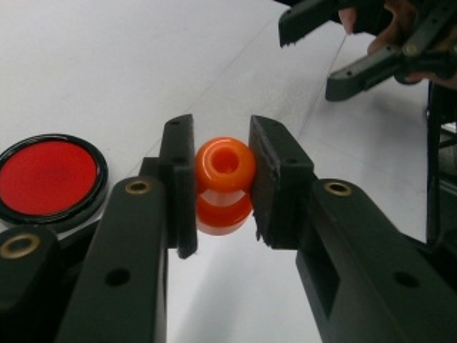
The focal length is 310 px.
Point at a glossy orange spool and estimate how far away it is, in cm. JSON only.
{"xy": [226, 167], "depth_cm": 10.5}
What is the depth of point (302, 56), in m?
0.35
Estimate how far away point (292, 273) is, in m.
0.18
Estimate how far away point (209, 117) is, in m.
0.26
